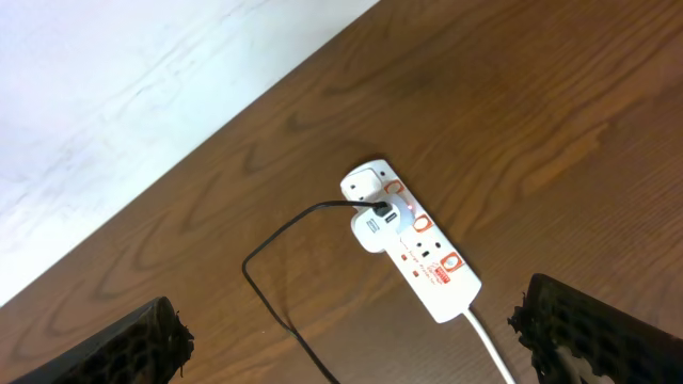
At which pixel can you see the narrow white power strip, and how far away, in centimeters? <428, 256>, 39.9 cm
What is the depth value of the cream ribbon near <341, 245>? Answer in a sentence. I'd need a view that shows the cream ribbon, and this one doesn't.
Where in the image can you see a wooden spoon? This image doesn't seem to have a wooden spoon in it.
